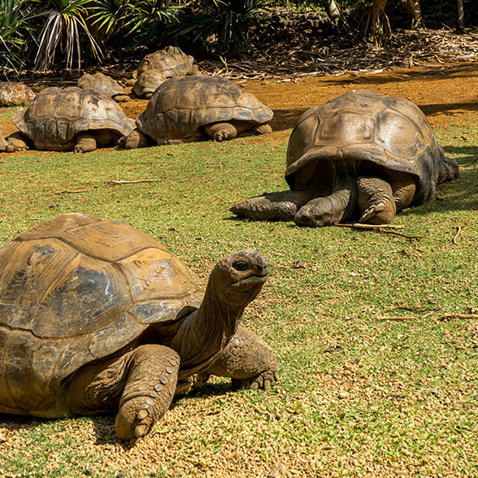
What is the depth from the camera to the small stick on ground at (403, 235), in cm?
468.9
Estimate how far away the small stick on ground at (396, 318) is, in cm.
330.9
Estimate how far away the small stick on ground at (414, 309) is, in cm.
342.3
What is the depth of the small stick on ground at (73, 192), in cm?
701.0
